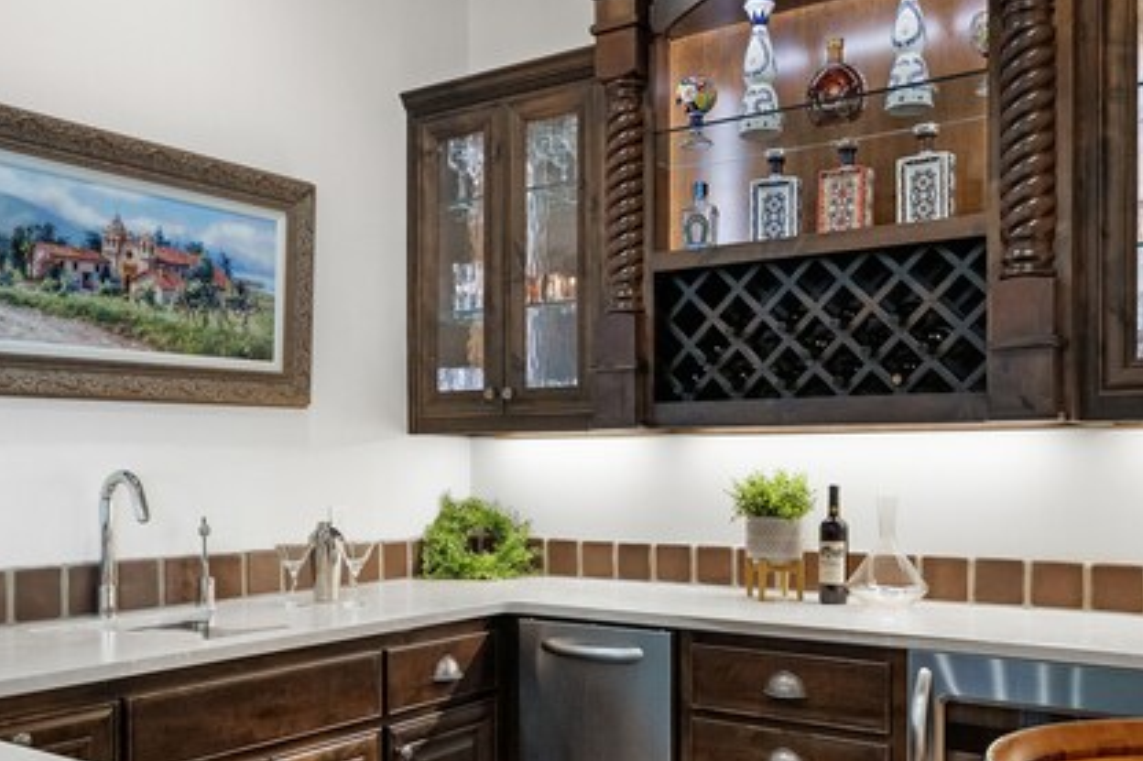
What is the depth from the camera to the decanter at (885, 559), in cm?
294.9
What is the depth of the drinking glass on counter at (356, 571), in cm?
344.3
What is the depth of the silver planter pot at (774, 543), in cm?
303.9
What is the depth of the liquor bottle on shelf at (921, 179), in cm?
284.0
